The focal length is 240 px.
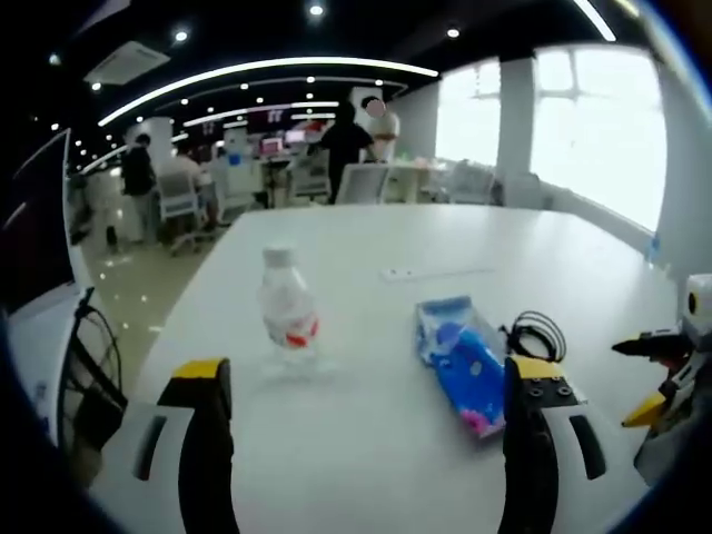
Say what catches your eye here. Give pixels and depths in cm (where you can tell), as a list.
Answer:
- coiled black cable (536, 334)
- blue plastic snack packet (462, 362): 24.6 cm
- white tabletop (366, 245): 62.6 cm

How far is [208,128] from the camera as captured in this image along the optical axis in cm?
221.0

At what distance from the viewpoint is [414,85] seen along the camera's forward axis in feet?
14.24

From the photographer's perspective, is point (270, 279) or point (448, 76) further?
point (448, 76)

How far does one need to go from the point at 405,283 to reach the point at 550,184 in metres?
2.60

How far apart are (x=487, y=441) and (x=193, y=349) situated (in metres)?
0.41

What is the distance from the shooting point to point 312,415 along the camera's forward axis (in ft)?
0.71

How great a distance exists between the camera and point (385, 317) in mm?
375

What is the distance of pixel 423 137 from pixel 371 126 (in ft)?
8.66

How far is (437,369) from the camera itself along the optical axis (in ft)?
0.81

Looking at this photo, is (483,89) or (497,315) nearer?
(497,315)

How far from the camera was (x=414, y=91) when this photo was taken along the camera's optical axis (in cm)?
446.2

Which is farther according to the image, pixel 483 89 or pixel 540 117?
pixel 483 89

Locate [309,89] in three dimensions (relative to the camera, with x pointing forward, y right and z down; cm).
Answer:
(458.3, -136.9, -420.5)

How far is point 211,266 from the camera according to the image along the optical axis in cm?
49.6

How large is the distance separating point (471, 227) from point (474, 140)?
10.463ft

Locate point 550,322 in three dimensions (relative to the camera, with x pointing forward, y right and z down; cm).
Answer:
(34.3, 35.7, 11.9)

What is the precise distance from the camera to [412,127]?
4.87m
